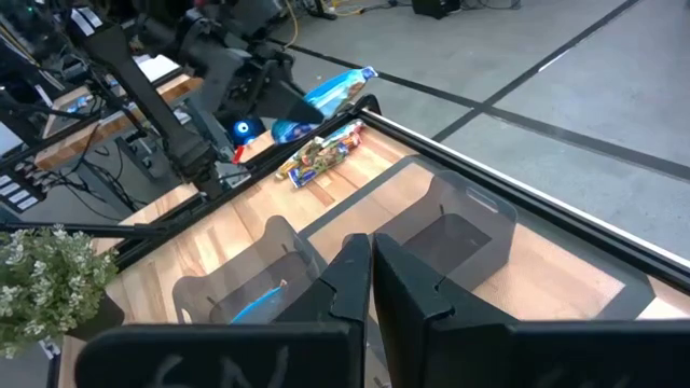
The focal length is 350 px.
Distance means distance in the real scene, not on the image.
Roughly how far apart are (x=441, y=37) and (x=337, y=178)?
2.838 metres

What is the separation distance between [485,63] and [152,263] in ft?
8.310

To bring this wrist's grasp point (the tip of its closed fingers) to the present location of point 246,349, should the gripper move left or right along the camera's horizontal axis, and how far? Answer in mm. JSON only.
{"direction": "left", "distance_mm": 20}

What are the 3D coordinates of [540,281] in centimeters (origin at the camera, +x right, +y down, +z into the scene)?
(24.4, 11.2, 43.2)

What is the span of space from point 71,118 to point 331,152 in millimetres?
1450

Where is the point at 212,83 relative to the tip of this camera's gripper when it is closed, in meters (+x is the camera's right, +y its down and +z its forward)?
(-0.120, -0.109, 0.187)

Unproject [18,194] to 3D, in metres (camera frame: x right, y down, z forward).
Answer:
(-1.367, 0.015, 1.469)

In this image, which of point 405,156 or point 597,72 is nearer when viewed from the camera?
point 405,156

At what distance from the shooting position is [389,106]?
8.215 ft

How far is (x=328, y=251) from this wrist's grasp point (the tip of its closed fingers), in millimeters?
475

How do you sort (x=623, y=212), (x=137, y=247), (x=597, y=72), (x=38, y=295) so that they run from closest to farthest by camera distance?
(x=38, y=295) → (x=137, y=247) → (x=623, y=212) → (x=597, y=72)

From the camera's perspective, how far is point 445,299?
0.219 feet

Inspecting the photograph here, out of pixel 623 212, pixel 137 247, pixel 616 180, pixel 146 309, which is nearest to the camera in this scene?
pixel 146 309

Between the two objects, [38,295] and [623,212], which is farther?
[623,212]

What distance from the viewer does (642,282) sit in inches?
15.51

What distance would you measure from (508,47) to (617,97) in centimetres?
95.0

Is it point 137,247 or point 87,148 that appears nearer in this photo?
point 137,247

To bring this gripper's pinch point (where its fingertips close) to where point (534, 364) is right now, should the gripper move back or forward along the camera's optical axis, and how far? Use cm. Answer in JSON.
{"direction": "back", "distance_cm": 7.3}

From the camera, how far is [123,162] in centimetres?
221.6

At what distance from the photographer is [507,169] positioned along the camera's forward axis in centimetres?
171.6

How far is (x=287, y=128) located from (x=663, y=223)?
1.554 metres

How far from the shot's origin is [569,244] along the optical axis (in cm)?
45.4

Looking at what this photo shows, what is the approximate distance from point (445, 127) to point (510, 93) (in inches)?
18.79

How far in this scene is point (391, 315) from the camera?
0.083 m

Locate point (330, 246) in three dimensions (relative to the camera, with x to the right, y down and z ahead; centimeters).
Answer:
(-2.2, 9.1, 58.5)

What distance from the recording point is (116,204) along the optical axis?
164.1cm

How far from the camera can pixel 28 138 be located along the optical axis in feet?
4.998
